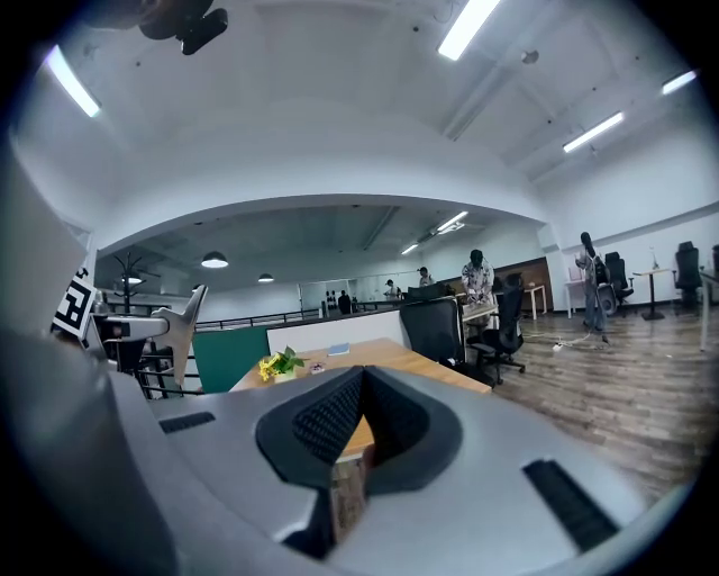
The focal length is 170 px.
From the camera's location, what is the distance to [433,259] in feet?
19.132

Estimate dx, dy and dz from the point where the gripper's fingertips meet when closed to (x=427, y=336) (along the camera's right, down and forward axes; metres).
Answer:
(0.541, 0.393, 1.240)

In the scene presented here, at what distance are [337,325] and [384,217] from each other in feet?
13.133

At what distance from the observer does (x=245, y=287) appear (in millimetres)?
4652

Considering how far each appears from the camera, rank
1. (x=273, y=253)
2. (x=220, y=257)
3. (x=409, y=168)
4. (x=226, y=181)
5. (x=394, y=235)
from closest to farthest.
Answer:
(x=226, y=181) < (x=409, y=168) < (x=220, y=257) < (x=273, y=253) < (x=394, y=235)

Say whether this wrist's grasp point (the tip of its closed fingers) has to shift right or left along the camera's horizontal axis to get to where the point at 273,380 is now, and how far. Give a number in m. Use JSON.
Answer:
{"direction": "left", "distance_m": 0.409}

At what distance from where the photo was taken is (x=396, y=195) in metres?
1.659

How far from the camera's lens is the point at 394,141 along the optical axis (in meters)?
1.788

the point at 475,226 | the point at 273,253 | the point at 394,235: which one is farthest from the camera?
the point at 394,235

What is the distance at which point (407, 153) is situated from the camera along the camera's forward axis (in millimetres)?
1802

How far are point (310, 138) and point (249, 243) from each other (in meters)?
4.020

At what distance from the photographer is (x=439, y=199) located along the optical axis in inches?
70.55

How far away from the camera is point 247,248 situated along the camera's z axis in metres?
4.518

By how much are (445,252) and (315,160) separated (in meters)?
5.083

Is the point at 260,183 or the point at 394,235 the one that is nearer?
the point at 260,183

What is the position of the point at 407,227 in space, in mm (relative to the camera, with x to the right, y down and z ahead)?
(1390, -1815, 5231)

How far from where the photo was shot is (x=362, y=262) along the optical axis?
221.39 inches

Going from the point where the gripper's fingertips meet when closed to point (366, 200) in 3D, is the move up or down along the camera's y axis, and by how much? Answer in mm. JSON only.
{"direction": "up", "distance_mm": 938}

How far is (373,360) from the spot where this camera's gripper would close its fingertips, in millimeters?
897

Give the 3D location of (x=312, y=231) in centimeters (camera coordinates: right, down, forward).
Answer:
(-151.5, -156.5, 478.1)

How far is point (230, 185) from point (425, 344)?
2374 mm

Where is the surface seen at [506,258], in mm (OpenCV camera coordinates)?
(3806, -694, 3745)

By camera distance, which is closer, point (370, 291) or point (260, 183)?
point (260, 183)

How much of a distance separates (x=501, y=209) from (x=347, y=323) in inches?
108.83

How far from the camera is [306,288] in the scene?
5.126 meters

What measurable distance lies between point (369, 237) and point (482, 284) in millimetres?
3993

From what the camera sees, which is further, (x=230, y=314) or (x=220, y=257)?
(x=230, y=314)
